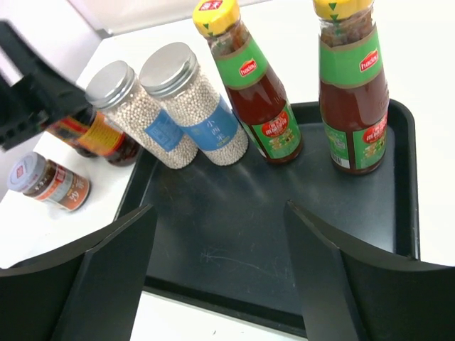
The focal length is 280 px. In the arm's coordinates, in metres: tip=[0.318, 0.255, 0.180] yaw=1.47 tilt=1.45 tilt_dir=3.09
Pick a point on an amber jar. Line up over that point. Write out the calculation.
Amber jar: pixel (38, 177)
Spot straight below the gripper: (293, 272)
Gap right in the image ≈ -0.315 m
Gap up in the image ≈ 0.140 m
Image right, in the arm's axes = (cos(yaw), sin(yaw)) = (cos(1.47), sin(1.47)) = (0.101, 0.995)
Image up, in the arm's axes = (-sin(yaw), cos(yaw)) = (-0.995, 0.101)
Move = gap right · image right + gap up · image up = -0.315 · (0.101, 0.995) + 0.140 · (-0.995, 0.101) = (-0.171, -0.299) m
Target = tip + move = (0.318, 0.255) + (-0.171, -0.299) = (0.147, -0.044) m
Length of the move = √((-0.171)² + (-0.299)²) = 0.344 m
Already lined up (within 0.02 m)? 0.344 ≥ 0.02, so no
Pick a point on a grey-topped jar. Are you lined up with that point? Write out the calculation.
Grey-topped jar: pixel (114, 91)
Spot straight below the gripper: (293, 272)
Gap right in the image ≈ -0.120 m
Gap up in the image ≈ 0.155 m
Image right, in the arm's axes = (cos(yaw), sin(yaw)) = (cos(1.47), sin(1.47)) = (0.101, 0.995)
Image up, in the arm's axes = (-sin(yaw), cos(yaw)) = (-0.995, 0.101)
Move = gap right · image right + gap up · image up = -0.120 · (0.101, 0.995) + 0.155 · (-0.995, 0.101) = (-0.166, -0.104) m
Target = tip + move = (0.318, 0.255) + (-0.166, -0.104) = (0.152, 0.151) m
Length of the move = √((-0.166)² + (-0.104)²) = 0.196 m
Lined up (within 0.02 m)? 0.196 ≥ 0.02, so no
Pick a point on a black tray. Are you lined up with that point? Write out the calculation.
Black tray: pixel (220, 258)
Spot straight below the gripper: (293, 272)
Gap right in the image ≈ -0.078 m
Gap up in the image ≈ 0.022 m
Image right, in the arm's axes = (cos(yaw), sin(yaw)) = (cos(1.47), sin(1.47)) = (0.101, 0.995)
Image up, in the arm's axes = (-sin(yaw), cos(yaw)) = (-0.995, 0.101)
Move = gap right · image right + gap up · image up = -0.078 · (0.101, 0.995) + 0.022 · (-0.995, 0.101) = (-0.030, -0.075) m
Target = tip + move = (0.318, 0.255) + (-0.030, -0.075) = (0.288, 0.180) m
Length of the move = √((-0.030)² + (-0.075)²) = 0.081 m
Lined up (within 0.02 m)? 0.081 ≥ 0.02, so no
